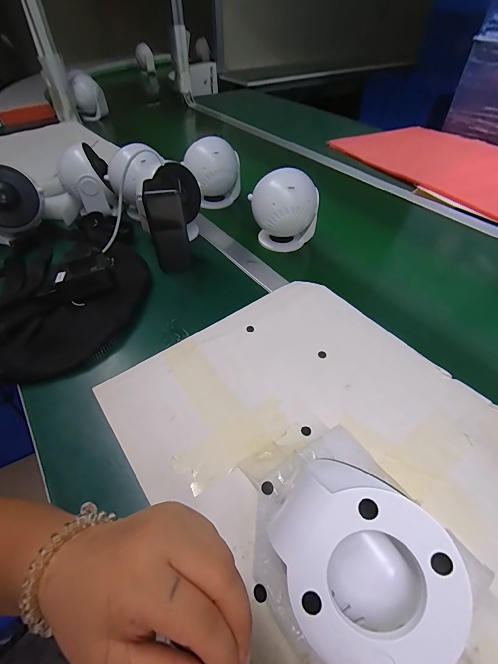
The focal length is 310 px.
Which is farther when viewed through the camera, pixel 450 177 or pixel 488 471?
pixel 450 177

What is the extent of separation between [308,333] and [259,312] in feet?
0.252

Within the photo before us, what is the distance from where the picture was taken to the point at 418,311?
49.51 inches

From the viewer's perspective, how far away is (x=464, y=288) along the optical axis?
1.102m

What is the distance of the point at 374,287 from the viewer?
1377 mm

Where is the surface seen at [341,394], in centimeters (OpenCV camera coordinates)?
(10.7, 7.2, 36.3)

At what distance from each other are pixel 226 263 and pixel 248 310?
107 mm

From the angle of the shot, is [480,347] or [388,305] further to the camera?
[388,305]

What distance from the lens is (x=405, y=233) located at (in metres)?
1.213

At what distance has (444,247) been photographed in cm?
112.2

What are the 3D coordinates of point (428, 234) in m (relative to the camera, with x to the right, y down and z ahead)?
(0.650, -0.354, 1.153)

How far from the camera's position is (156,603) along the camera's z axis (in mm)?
136

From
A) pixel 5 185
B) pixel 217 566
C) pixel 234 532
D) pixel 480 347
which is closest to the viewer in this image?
pixel 217 566

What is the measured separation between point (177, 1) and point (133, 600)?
1513mm

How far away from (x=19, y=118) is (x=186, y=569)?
1.517m

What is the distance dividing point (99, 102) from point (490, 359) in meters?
1.582

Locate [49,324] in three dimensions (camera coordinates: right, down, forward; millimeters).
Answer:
(-282, -10, 442)

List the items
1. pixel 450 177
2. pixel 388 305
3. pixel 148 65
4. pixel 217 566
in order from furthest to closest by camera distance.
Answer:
pixel 148 65
pixel 388 305
pixel 450 177
pixel 217 566

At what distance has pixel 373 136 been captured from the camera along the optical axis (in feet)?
3.162

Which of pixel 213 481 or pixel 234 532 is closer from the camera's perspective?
pixel 234 532

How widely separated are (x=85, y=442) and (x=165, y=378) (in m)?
0.106

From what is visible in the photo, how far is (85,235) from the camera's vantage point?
0.552 m

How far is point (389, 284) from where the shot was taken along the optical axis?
4.353 ft
